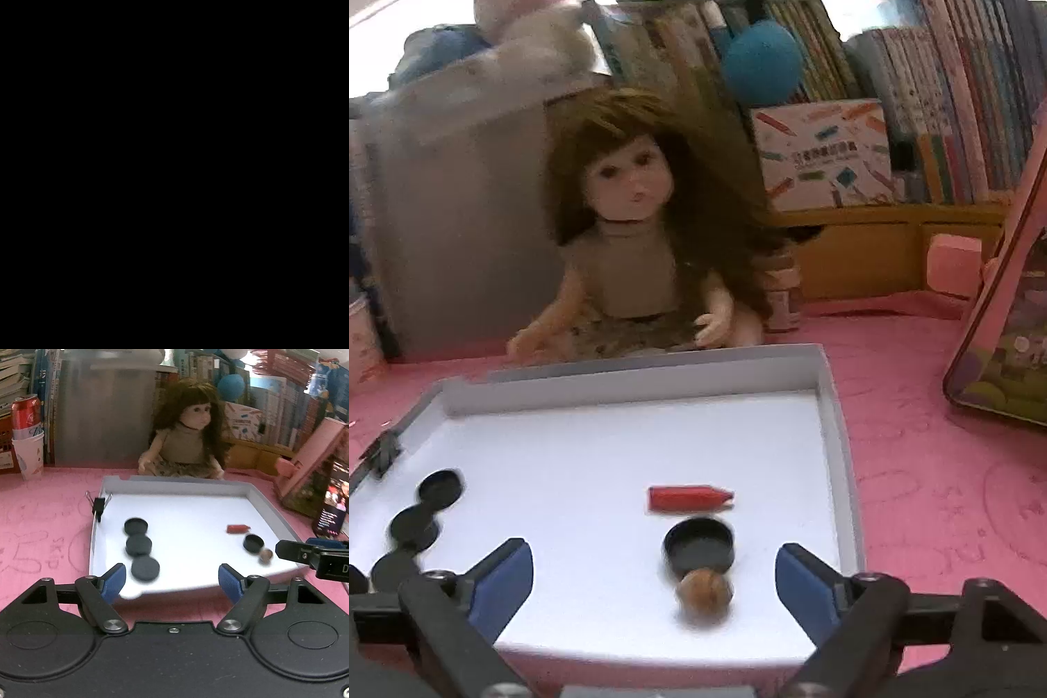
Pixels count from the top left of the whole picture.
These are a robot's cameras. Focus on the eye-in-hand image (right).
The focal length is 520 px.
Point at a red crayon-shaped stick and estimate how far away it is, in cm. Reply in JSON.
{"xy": [690, 499], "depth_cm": 26.9}
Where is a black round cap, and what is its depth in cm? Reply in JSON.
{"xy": [698, 548], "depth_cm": 23.9}
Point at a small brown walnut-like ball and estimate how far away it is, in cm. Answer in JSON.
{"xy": [704, 593], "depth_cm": 21.0}
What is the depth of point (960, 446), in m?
0.27
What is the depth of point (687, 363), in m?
0.35
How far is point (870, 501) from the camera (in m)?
0.25
